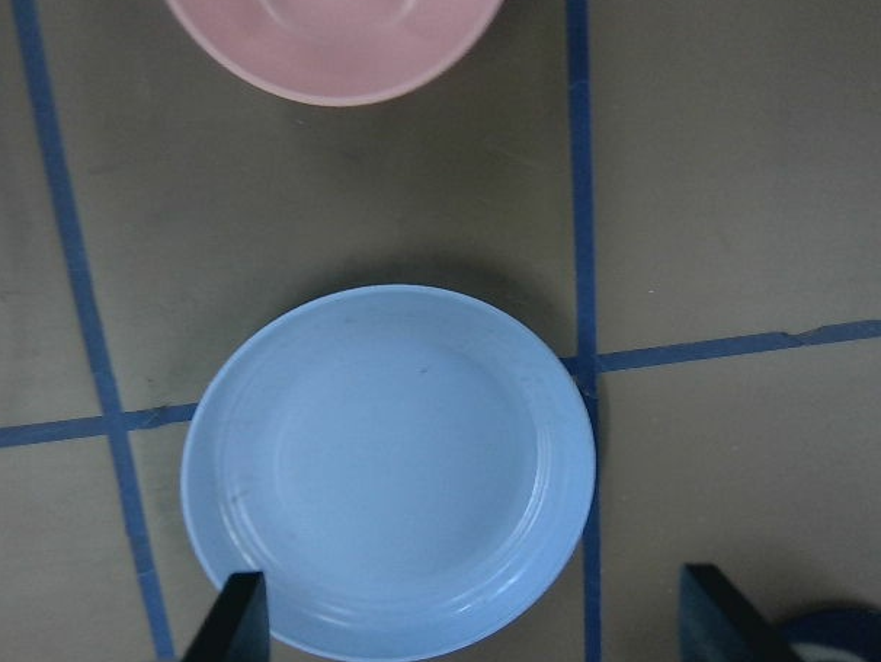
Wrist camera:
<question>Checking alignment with the blue plate at (388, 456): does the arm go left or right?</question>
<answer>Left</answer>
<question>Checking alignment with the pink plate at (314, 47): does the arm go left or right?</question>
<answer>Left</answer>
<question>Project the fingertip-to-blue plate at (388, 456) vector onto the approach axis: how long is it?</question>
<answer>~0.182 meters</answer>
